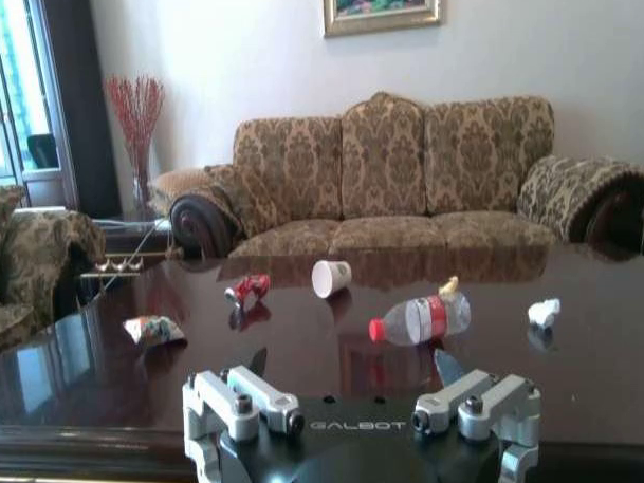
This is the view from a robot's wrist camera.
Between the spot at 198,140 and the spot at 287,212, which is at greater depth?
The spot at 198,140
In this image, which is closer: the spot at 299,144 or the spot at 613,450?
The spot at 613,450
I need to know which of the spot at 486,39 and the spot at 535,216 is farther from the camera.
The spot at 486,39
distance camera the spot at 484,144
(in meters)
About 2.07 m
